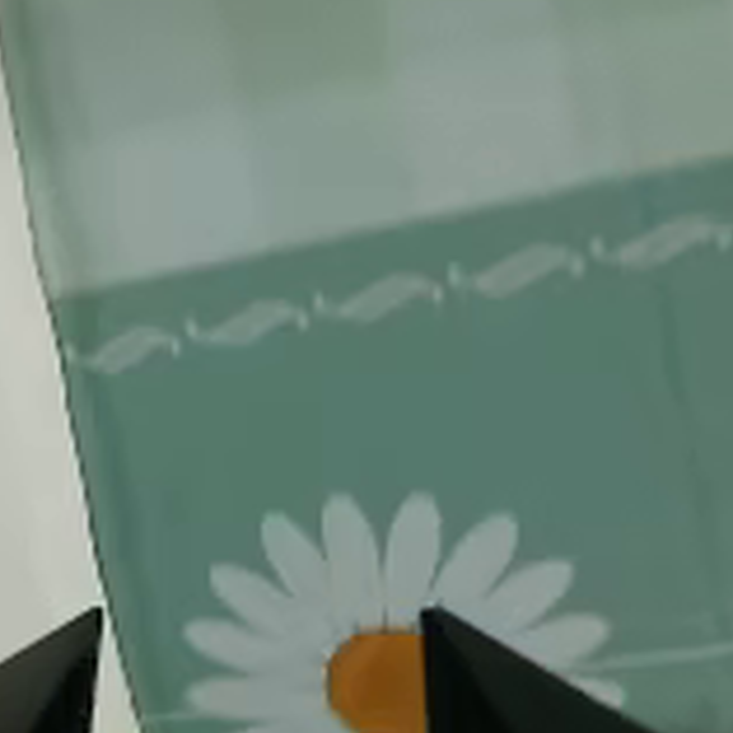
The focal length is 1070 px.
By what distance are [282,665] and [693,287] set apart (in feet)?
0.491

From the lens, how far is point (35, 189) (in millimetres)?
287

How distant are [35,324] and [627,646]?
186mm

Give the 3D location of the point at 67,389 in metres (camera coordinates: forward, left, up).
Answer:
(0.295, 0.084, -0.006)

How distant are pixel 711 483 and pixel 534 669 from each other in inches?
5.48

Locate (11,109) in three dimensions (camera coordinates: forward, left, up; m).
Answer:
(0.284, 0.095, 0.069)

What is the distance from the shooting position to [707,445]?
0.287 metres

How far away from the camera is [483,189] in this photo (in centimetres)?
28.0

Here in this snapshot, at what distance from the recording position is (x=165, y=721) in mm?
307

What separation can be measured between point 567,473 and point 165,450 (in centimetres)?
10.9

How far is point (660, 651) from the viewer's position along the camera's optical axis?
11.72 inches

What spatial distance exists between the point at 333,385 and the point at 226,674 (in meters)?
0.091

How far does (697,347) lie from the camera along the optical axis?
28.4cm

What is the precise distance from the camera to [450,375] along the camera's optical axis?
28.6 centimetres

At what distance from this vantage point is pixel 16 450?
299 mm

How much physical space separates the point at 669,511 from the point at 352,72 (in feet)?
0.463

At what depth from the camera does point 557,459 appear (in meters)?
0.288

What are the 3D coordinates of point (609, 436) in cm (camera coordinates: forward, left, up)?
(28.8, -6.3, -1.9)
